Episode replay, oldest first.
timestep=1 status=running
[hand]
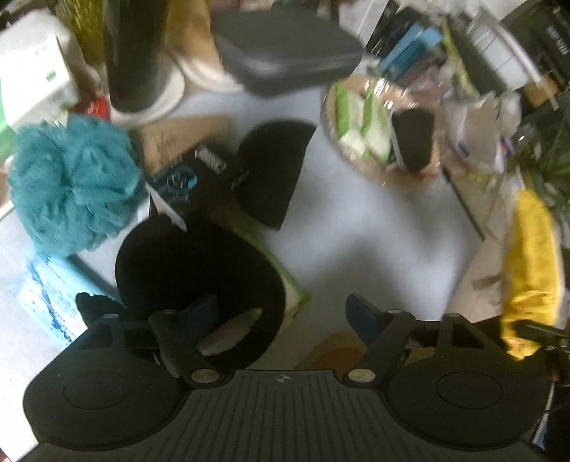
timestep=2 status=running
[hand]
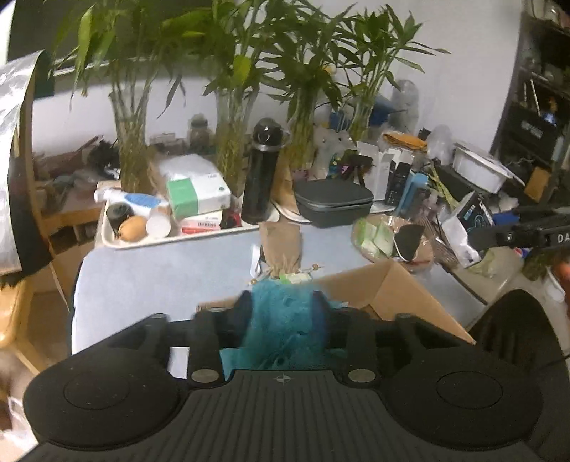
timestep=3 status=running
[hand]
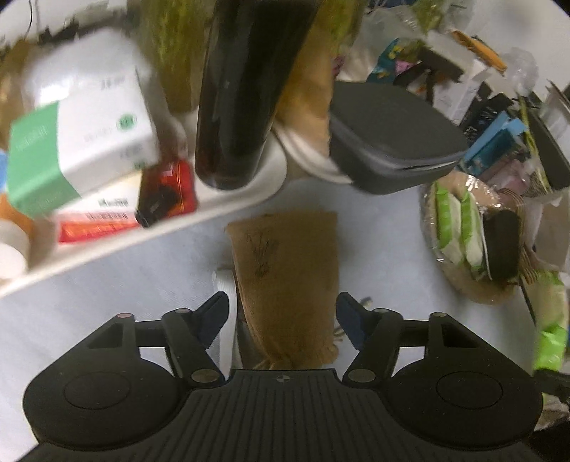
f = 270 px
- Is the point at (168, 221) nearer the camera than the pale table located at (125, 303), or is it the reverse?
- It looks like the pale table located at (125, 303) is nearer.
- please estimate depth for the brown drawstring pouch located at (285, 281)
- Somewhere near 18.6 cm.
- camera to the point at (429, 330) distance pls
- Close to 7.7 cm.
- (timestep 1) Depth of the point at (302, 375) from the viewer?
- Around 6.1 cm.
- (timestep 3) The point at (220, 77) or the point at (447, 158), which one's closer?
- The point at (220, 77) is nearer.
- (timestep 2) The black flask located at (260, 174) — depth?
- Its depth is about 55.9 cm.
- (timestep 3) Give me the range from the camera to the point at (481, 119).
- Roughly 35.4 cm.
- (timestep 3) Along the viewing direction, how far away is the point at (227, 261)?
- Around 22.2 cm.
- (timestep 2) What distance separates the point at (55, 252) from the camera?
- Somewhere near 69.3 cm.
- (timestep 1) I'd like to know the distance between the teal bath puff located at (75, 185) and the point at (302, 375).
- Roughly 18.8 cm.
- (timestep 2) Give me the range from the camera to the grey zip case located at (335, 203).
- 62.2 cm.
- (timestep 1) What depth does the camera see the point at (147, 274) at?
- 19.4 cm, roughly.
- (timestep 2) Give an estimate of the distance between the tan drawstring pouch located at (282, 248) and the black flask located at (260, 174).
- Around 16.9 cm.
